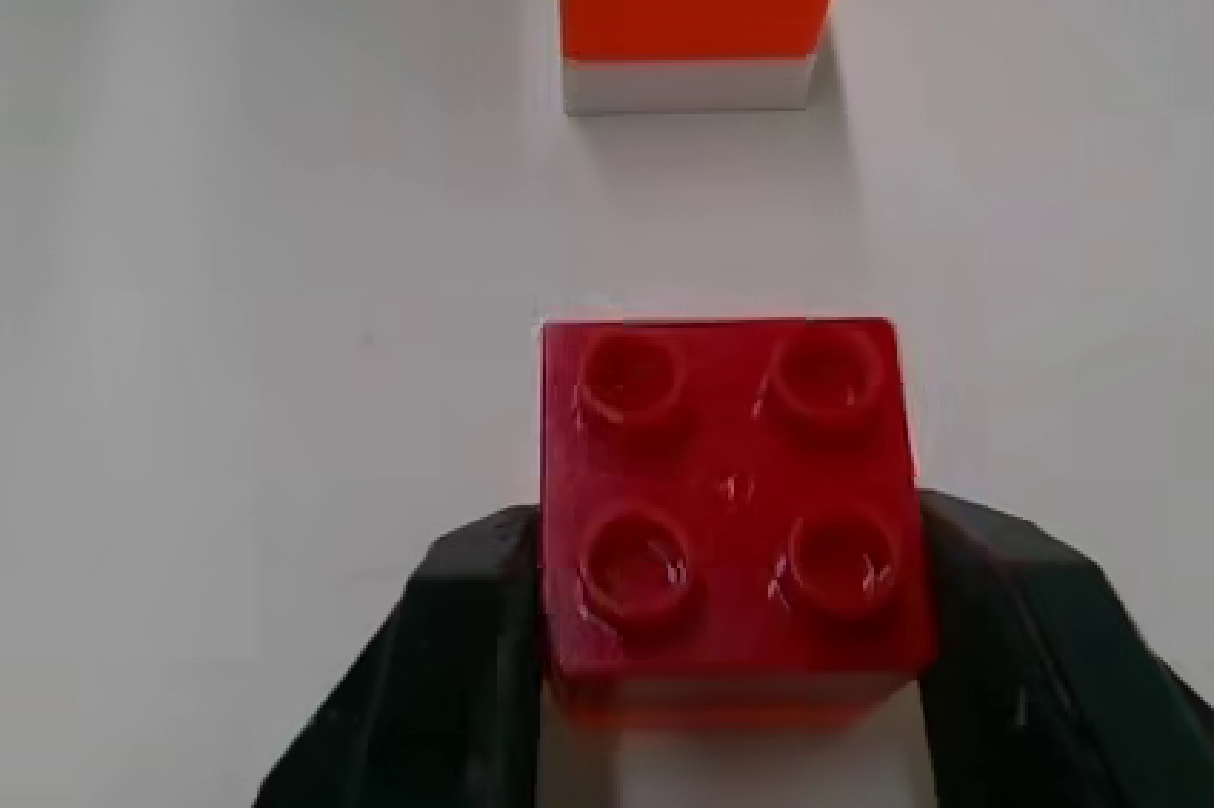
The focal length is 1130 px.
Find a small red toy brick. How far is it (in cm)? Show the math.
Location: (732, 558)
Edge pixels: (544, 522), (918, 522)
Apparent size = 918 − 544 = 374 px
True size ≈ 2.9 cm
Depth = focal length × true size ÷ apparent size = 1130 × 2.9 ÷ 374 = 8.8 cm
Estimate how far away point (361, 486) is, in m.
0.123
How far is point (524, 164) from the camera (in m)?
0.140
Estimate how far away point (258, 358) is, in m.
0.129
